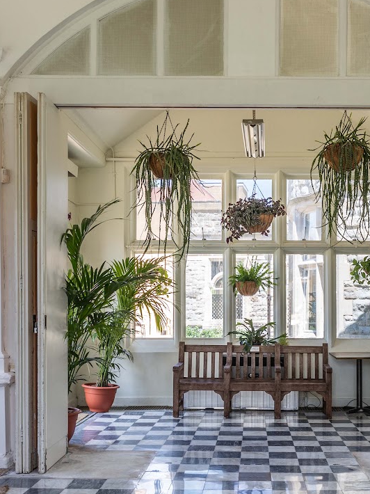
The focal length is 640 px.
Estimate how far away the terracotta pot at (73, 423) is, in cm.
624.8
